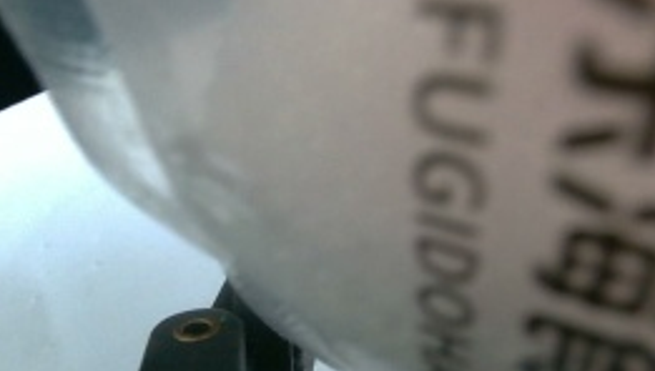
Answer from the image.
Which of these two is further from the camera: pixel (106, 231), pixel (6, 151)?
pixel (6, 151)
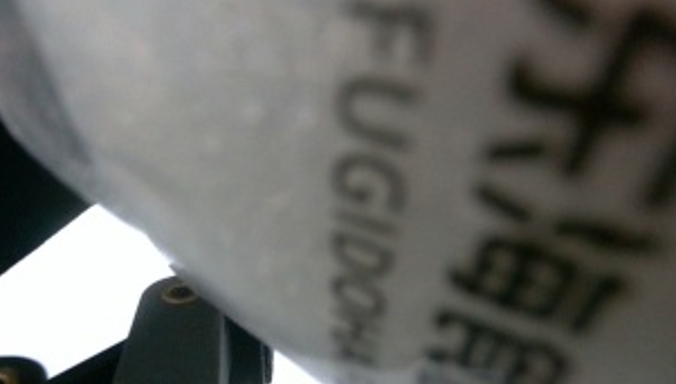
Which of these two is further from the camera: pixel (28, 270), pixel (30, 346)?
pixel (28, 270)
